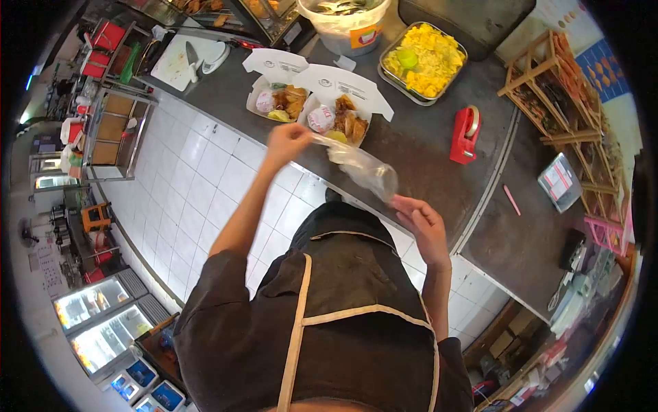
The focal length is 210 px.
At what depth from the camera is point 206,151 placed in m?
1.577

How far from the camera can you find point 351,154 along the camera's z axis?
395 mm

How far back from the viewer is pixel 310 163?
0.610 metres

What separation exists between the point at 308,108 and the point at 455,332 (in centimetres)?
218.2

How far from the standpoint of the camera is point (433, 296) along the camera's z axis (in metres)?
0.347

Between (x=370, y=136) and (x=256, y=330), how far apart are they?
56.4cm

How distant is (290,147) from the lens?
0.396 meters

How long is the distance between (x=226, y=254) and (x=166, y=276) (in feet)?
8.048

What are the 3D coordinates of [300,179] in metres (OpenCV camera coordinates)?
(-0.197, -0.163, 1.463)

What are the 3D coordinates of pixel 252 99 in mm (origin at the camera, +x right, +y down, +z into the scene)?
(-241, -328, 579)

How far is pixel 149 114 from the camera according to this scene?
157.6 cm

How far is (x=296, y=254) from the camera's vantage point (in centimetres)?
37.4

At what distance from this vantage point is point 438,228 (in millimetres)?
348

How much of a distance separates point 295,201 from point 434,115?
3.656 ft

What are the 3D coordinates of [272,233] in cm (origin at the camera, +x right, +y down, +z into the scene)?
(-42.6, 23.1, 154.2)

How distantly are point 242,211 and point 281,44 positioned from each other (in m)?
0.547

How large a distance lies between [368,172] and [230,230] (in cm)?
27.4

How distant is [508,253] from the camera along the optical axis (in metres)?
0.530
